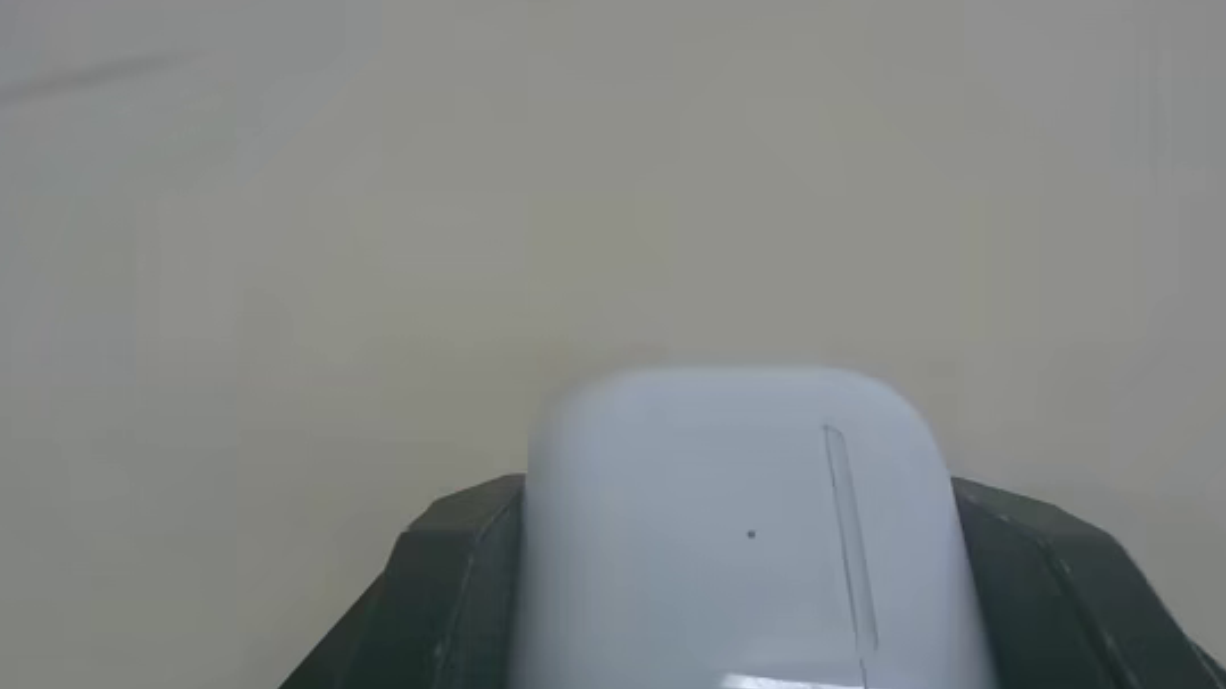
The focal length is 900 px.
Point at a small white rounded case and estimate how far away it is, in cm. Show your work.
Location: (756, 687)
Edge pixels: (517, 623), (981, 623)
Span in the image = 981 − 517 = 464 px
Physical span ≈ 4.1 cm
Distance from the camera = focal length × physical span ÷ span in the image = 900 × 4.1 ÷ 464 = 8.0 cm
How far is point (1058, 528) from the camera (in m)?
0.078
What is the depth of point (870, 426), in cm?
9.2
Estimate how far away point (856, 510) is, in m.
0.084
